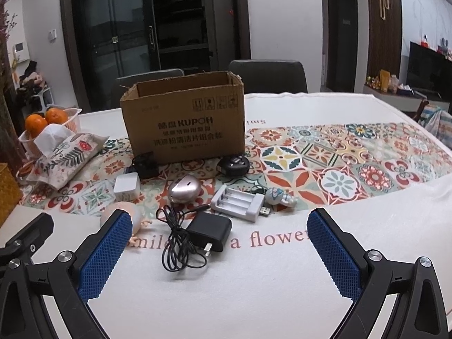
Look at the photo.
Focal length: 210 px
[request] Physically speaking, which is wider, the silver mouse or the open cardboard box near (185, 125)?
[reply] open cardboard box
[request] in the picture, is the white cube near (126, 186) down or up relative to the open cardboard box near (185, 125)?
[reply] down
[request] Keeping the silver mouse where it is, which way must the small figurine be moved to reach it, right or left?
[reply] left
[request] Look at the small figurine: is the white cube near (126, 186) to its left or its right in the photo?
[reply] left
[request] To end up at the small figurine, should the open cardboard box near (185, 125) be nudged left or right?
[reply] right
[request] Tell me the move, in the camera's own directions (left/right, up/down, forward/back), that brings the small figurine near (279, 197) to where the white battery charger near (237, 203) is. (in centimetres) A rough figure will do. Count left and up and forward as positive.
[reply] [+6, -1, +2]
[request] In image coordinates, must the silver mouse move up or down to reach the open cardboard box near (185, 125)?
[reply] up
